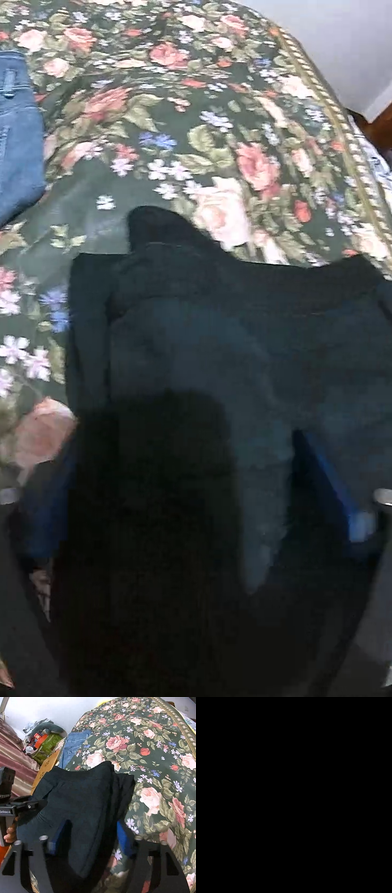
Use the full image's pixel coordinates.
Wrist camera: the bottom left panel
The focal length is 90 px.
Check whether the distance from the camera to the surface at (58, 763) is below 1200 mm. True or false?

True.

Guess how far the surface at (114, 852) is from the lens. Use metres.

0.095 m.

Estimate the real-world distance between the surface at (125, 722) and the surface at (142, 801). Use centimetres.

26.5 cm.

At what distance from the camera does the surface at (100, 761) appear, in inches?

8.7 in.

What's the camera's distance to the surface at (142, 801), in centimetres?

12.6 cm.

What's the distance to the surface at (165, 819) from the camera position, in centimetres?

10.5 cm.

